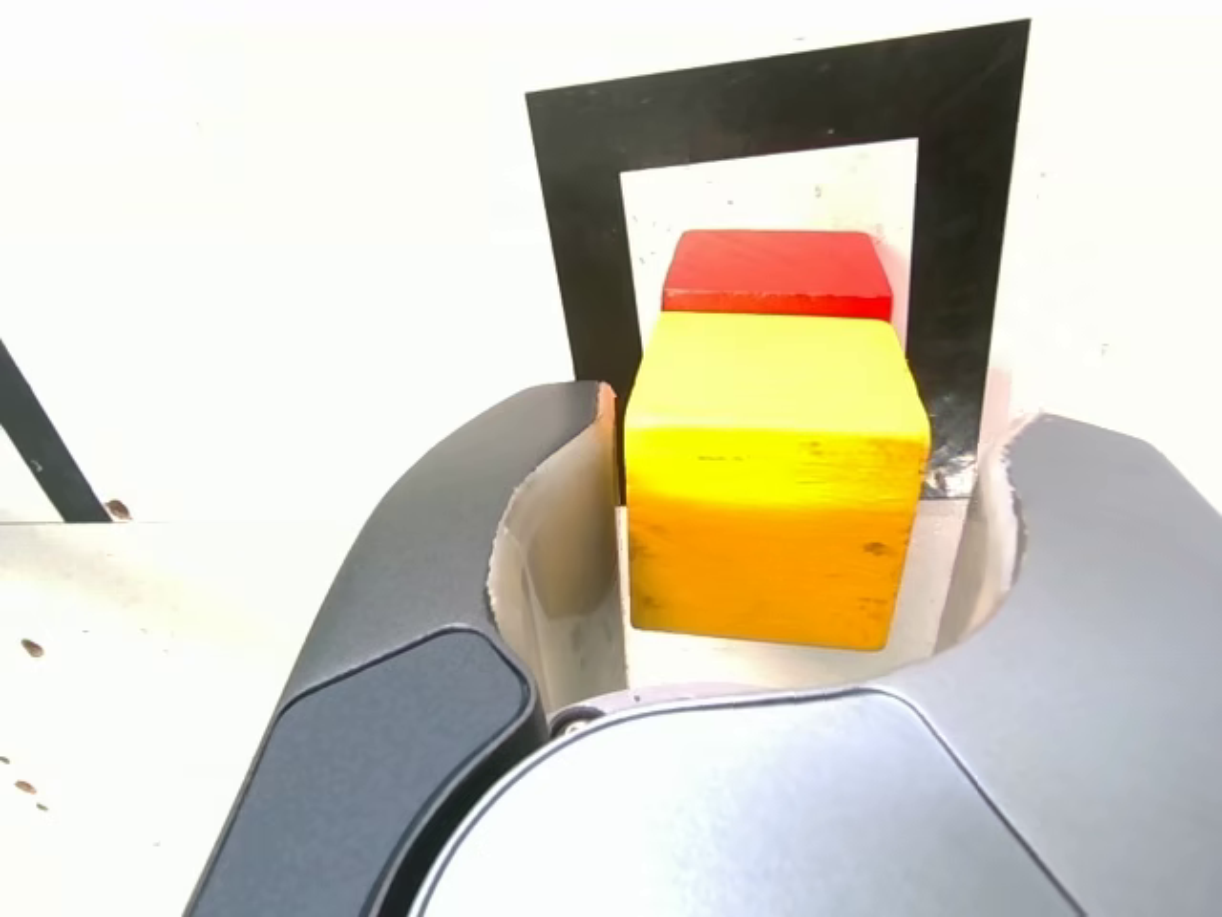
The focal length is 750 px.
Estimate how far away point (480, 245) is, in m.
0.177
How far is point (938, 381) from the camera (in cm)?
17.5
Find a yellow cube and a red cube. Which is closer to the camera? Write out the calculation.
Yellow cube: at (778, 428), depth ≈ 9.5 cm
Red cube: at (757, 272), depth ≈ 13.7 cm
Depths: 9.5 < 13.7
Answer: yellow cube
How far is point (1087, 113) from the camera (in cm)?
14.2
